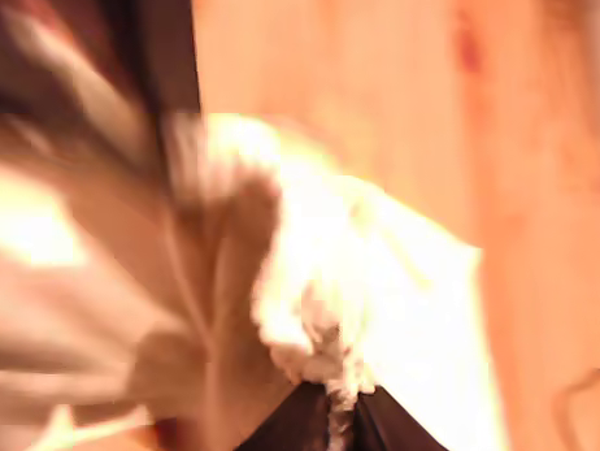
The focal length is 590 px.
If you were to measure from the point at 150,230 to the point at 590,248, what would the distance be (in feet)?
1.434

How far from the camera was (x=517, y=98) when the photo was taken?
0.508 metres

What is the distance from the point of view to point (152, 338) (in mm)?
246

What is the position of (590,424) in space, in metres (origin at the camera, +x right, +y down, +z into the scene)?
(0.239, 0.164, 0.471)

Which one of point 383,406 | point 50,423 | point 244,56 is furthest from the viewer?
point 244,56

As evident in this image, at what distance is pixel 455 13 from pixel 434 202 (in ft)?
0.546

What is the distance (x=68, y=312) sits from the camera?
234 mm

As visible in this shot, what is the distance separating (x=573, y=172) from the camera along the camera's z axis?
1.771 ft

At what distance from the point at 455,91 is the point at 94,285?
0.325m

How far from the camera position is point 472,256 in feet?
1.397

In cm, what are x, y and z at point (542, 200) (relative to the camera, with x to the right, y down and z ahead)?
(20.7, -2.1, 49.8)

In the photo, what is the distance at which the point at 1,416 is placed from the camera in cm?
23.2

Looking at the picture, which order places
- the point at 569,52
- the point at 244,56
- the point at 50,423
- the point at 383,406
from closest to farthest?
the point at 383,406, the point at 50,423, the point at 244,56, the point at 569,52

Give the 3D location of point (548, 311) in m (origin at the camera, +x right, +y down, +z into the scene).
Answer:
(0.202, 0.070, 0.470)

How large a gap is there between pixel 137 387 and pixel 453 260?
0.237m

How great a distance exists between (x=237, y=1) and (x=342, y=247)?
272mm

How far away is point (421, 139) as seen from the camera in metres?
0.422

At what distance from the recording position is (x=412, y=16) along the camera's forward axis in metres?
0.444

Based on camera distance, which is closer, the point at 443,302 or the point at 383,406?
the point at 383,406

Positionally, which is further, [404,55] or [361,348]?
[404,55]

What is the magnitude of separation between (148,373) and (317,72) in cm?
21.4

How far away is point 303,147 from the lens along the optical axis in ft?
1.170
